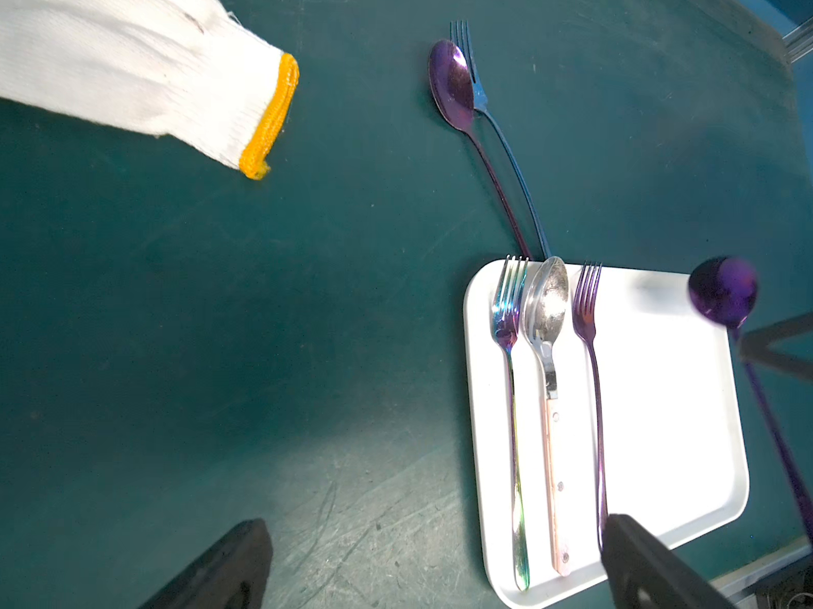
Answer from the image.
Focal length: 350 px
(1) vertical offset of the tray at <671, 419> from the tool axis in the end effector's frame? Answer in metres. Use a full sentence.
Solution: The TCP, moving up or down in the gripper's frame to center on the tray at <671, 419>, needs to go 0.133 metres down.
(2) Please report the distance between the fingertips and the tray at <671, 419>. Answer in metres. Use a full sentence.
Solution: Measured from the fingertips, the tray at <671, 419> is 0.305 metres away.
